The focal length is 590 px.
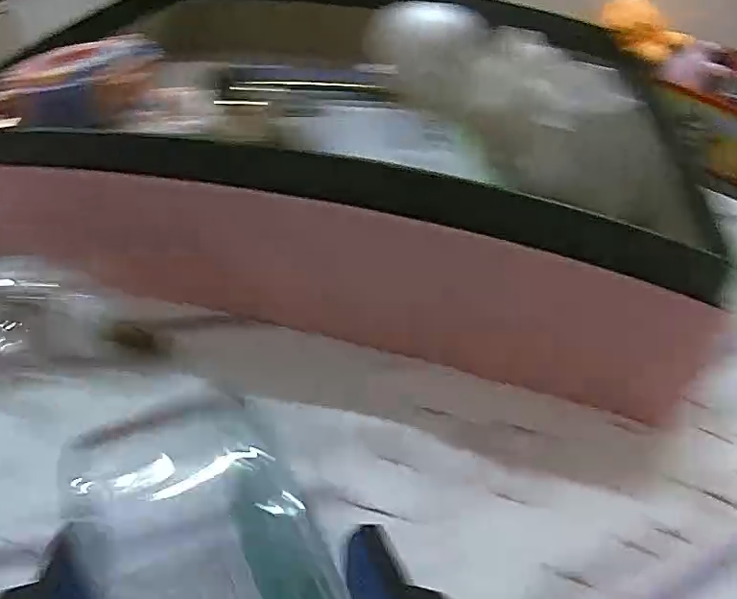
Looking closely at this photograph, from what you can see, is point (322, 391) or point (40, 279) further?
point (40, 279)

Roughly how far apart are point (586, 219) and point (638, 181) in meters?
0.099

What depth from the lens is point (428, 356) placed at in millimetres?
171

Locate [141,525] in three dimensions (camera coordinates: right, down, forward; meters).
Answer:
(-0.043, 0.044, 0.103)

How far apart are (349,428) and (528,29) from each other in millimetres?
268

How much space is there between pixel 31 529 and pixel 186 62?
0.978ft

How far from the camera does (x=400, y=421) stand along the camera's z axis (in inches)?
5.83

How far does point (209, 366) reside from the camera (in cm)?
15.6

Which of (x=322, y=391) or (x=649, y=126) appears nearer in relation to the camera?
(x=322, y=391)

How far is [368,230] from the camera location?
15.5 cm

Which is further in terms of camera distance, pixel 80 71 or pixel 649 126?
pixel 649 126

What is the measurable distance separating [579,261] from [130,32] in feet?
0.896

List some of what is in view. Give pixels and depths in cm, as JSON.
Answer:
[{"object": "pink box", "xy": [323, 273], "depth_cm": 16.6}, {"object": "striped bedcover", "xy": [615, 548], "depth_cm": 12.5}]

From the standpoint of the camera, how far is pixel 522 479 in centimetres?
13.8

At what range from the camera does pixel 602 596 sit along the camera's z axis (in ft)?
0.380

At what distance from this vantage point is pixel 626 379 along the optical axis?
0.528ft

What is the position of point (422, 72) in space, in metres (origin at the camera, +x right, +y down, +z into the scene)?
(0.024, -0.086, 0.215)

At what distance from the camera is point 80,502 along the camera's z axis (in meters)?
0.105
